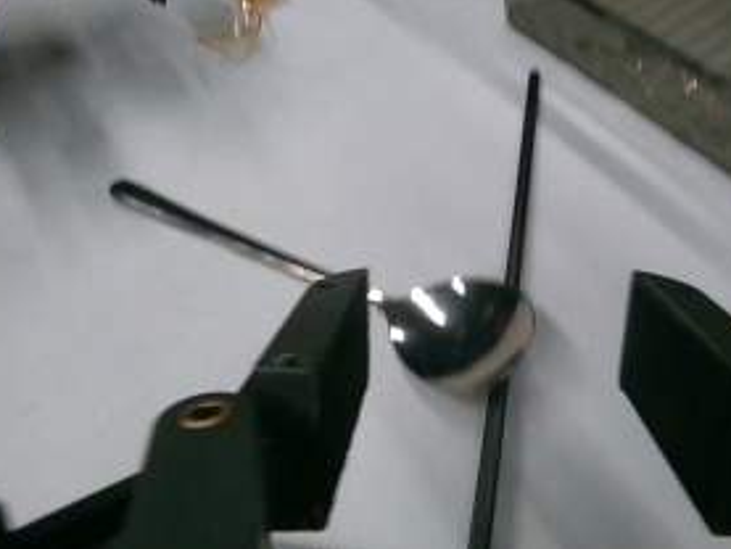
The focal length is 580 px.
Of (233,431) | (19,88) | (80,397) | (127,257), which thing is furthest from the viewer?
(19,88)

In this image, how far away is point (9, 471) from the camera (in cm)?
19.2

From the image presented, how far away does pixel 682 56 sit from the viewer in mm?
167

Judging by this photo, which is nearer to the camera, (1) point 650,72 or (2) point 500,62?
(1) point 650,72

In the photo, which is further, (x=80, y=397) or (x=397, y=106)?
(x=397, y=106)

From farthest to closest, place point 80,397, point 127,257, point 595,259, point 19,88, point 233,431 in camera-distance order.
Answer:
1. point 19,88
2. point 127,257
3. point 80,397
4. point 595,259
5. point 233,431

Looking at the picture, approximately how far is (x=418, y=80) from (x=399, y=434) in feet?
0.492

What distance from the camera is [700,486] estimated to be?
0.075 m

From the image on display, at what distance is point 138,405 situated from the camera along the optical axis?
0.192 m

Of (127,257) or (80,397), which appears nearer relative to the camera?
(80,397)

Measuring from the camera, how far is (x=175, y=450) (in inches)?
2.50

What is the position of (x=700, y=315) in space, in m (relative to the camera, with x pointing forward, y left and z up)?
(0.079, -0.049, -0.006)

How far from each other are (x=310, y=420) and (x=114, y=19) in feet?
1.057

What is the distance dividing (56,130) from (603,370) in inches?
10.28

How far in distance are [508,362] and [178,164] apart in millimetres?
168

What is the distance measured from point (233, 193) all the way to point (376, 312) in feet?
0.273

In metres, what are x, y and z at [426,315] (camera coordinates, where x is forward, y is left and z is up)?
(0.173, -0.019, -0.012)

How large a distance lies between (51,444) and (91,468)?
18mm

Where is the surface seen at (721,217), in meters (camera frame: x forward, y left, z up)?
(0.171, -0.115, 0.018)

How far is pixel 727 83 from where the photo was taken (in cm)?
15.8

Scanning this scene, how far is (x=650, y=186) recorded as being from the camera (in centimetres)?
18.5

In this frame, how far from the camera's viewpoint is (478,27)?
0.820ft

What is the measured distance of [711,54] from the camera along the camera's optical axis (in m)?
0.158
